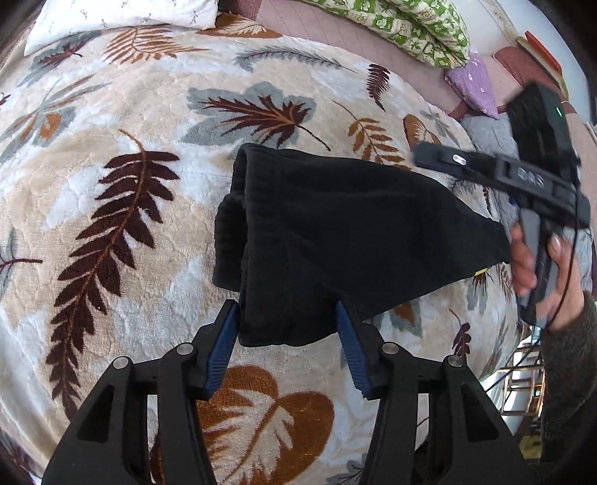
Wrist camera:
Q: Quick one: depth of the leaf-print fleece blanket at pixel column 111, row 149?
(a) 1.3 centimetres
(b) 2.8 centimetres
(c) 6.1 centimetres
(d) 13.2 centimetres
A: (d)
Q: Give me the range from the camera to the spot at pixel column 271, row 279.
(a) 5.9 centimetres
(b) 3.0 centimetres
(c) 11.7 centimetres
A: (c)
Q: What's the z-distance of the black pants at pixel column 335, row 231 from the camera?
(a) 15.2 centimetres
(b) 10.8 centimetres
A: (a)
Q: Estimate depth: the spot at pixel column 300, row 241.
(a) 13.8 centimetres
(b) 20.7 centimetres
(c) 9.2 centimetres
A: (a)
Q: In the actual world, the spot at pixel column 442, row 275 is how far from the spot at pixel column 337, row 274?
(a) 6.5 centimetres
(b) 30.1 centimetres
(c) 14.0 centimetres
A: (c)
